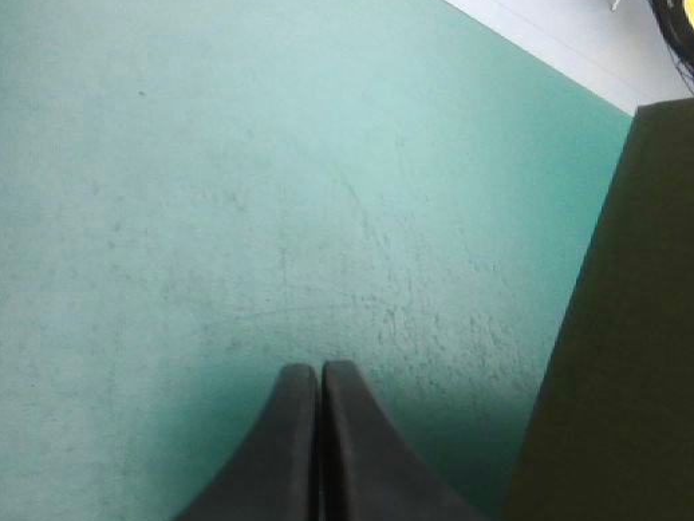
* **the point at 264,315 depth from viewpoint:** 323mm
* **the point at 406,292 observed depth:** 392mm
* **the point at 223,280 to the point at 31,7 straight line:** 157mm
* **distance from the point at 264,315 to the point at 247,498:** 249mm
